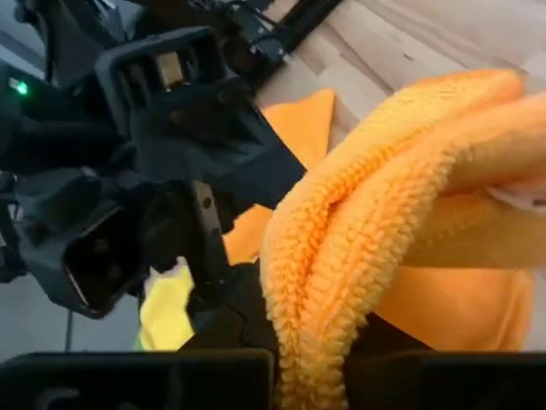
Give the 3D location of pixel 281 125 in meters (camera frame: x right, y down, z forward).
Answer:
(0.011, -0.111, 0.534)

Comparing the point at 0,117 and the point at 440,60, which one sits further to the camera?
the point at 440,60

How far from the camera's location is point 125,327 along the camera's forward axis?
7.196ft

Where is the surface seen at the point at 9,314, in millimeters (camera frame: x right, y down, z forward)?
(-2591, 1081, 3543)

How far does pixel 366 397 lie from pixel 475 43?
0.463m

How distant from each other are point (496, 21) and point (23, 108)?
0.454m

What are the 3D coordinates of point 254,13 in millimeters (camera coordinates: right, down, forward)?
(-35, -361, 712)

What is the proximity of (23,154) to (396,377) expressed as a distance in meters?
0.214

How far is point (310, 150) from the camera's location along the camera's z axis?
487 mm

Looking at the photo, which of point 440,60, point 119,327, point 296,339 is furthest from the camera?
point 119,327

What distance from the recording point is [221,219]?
214mm

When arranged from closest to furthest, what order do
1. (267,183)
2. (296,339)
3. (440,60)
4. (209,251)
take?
(296,339)
(267,183)
(209,251)
(440,60)

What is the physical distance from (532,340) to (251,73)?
20.92 inches

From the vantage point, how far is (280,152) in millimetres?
156

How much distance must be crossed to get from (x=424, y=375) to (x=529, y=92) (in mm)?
406

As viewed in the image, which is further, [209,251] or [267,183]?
[209,251]

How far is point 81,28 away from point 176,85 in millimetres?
170

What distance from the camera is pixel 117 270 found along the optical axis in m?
0.185

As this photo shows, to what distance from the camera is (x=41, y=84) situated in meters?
0.201

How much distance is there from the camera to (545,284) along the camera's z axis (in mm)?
289

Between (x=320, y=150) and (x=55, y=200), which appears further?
(x=320, y=150)

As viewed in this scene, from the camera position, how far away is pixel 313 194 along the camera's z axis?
82 millimetres

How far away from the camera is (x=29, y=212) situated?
0.540ft
